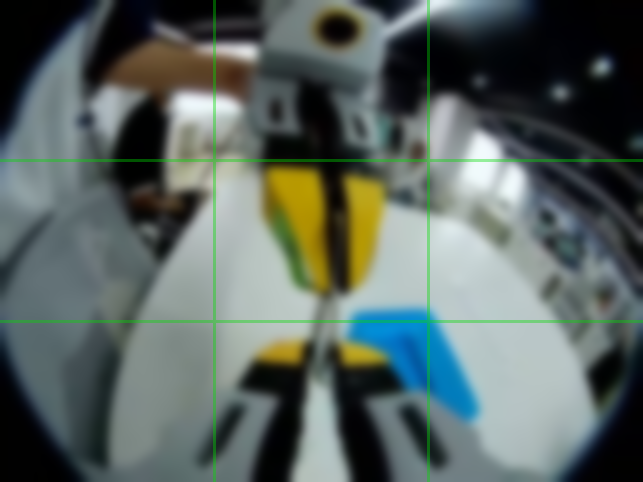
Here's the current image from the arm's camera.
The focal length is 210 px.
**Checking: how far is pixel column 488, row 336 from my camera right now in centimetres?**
30.0

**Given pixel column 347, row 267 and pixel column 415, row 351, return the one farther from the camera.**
pixel column 415, row 351

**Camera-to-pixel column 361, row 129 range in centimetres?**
10.5

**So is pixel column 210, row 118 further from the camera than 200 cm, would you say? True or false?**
True.

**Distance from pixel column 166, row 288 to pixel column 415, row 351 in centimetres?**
35.9

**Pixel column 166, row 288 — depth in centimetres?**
23.3

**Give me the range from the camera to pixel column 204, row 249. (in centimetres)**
32.3

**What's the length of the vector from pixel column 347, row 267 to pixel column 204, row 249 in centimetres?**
32.3

